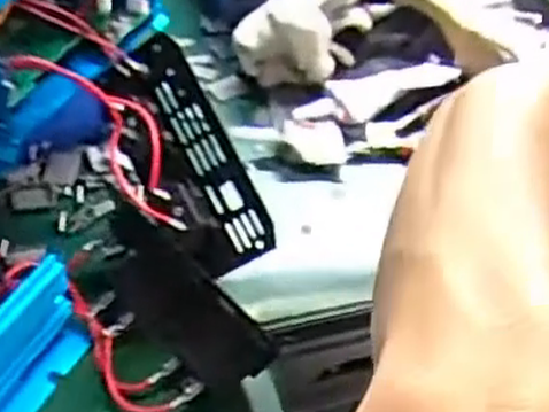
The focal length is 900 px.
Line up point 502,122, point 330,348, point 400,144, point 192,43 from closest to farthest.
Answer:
point 502,122 → point 330,348 → point 400,144 → point 192,43

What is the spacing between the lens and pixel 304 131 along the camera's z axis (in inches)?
22.08

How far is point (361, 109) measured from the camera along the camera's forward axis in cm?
58.2

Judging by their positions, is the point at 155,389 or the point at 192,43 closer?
the point at 155,389

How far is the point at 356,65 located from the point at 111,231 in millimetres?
237

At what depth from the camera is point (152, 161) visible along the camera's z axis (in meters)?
0.47

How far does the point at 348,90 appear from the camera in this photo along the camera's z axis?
587mm

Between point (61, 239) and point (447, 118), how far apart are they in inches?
10.46

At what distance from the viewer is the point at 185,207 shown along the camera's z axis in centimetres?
46.7

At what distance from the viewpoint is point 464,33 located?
1.955 ft

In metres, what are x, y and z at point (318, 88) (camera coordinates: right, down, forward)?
(0.030, -0.080, 0.605)

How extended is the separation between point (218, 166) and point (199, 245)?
0.152 feet

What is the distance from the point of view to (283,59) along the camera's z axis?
59.1 cm

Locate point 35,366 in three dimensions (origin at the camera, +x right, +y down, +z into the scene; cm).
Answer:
(-11.6, 7.8, 44.1)

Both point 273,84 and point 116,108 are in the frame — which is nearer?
point 116,108

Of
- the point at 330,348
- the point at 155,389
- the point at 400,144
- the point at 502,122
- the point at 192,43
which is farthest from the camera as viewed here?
the point at 192,43

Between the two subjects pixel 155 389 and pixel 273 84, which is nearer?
pixel 155 389

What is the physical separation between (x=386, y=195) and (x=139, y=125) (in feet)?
0.54

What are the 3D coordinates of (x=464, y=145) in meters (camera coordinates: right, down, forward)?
(0.067, -0.022, 0.315)

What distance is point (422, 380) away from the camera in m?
0.20

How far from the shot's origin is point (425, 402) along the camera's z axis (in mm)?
188

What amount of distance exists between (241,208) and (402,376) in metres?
0.29

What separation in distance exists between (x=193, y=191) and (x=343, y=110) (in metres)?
0.14
